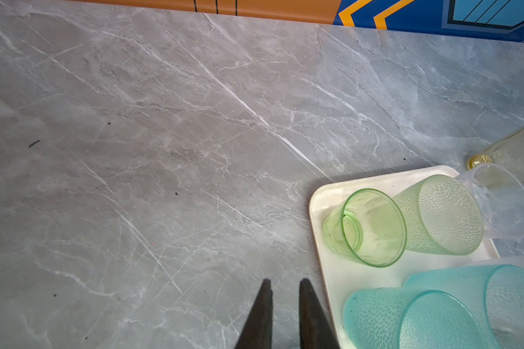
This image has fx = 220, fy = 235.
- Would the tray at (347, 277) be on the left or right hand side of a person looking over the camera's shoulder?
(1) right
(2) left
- (1)
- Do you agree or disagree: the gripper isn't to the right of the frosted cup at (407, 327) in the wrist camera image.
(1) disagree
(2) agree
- (2)
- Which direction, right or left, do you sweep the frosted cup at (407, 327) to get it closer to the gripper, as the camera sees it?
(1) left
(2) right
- (1)
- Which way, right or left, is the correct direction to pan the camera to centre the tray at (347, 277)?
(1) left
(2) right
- (2)
